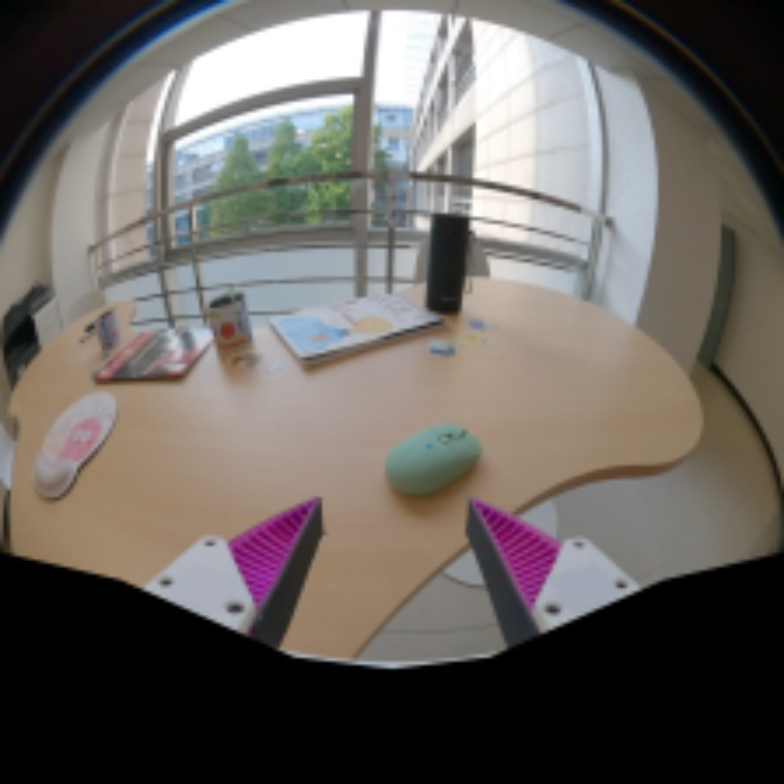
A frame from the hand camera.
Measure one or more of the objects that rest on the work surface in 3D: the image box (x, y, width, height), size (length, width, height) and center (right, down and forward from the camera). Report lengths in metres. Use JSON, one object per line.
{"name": "green computer mouse", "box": [385, 424, 98, 73], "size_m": [0.091, 0.048, 0.035], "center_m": [0.040, 0.065, 0.276]}

